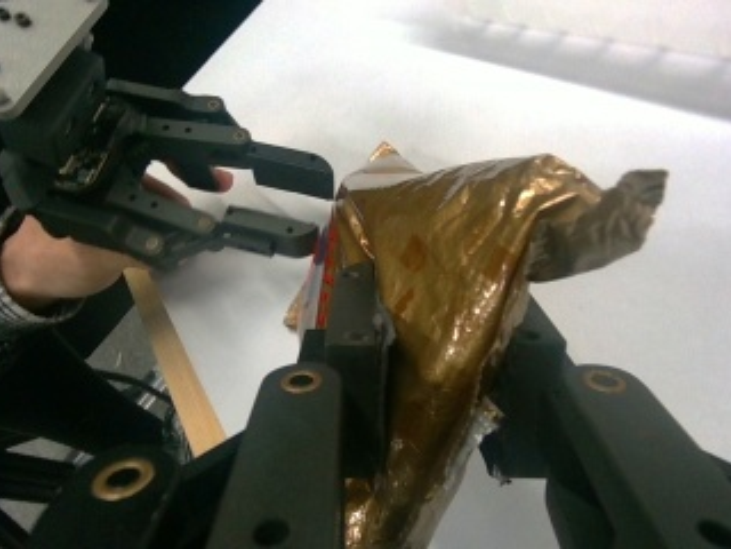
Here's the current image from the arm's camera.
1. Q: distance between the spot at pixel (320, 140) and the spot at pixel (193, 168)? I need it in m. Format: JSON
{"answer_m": 0.075}
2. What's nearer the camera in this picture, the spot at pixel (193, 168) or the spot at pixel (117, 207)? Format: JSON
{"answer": "spot at pixel (117, 207)"}
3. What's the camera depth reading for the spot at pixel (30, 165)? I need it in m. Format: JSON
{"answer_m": 0.212}
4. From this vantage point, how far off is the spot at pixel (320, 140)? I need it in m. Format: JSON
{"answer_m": 0.299}
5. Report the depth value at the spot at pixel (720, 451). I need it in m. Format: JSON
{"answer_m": 0.130}
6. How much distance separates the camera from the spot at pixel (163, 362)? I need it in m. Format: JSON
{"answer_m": 0.283}
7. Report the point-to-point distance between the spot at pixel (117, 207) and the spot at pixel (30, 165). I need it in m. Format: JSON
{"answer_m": 0.040}
